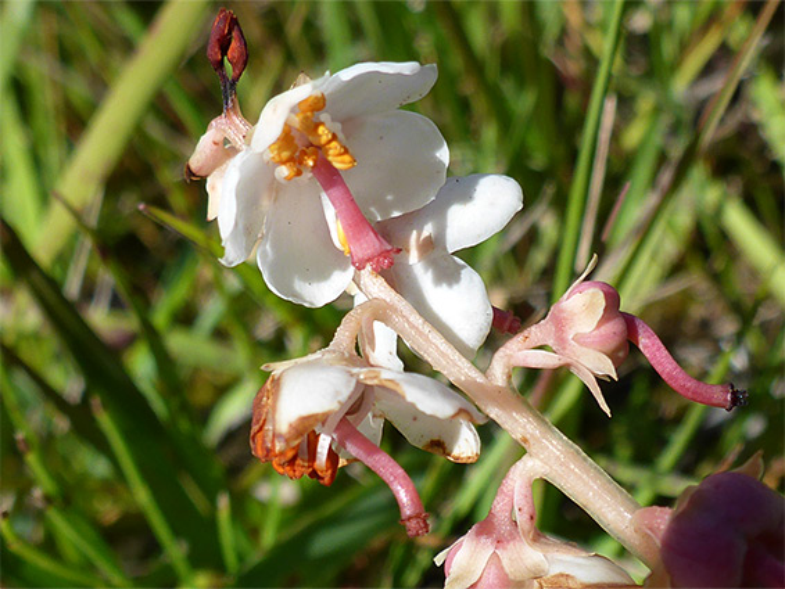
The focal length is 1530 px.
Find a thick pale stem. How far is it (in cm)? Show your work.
Position in the image: (519, 423)
Edges: (361, 276), (655, 550)
Size in pixels = sqrt((655 - 361)^2 + (550 - 276)^2) = 402 px
Actual size ≈ 1.9 cm
Distance = focal length * actual size / size in pixels = 1530 * 1.9 / 402 = 7.2 cm
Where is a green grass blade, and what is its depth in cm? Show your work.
Position in the image: (144, 495)
Edges: (95, 397), (190, 584)
Size in pixels = sqrt((190 - 95)^2 + (584 - 397)^2) = 210 px
Actual size ≈ 1.5 cm
Distance = focal length * actual size / size in pixels = 1530 * 1.5 / 210 = 10.9 cm
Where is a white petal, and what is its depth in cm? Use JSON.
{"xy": [459, 212], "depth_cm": 7.8}
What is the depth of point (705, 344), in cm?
14.1
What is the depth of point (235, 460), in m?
0.141
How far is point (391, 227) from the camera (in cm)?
8.0
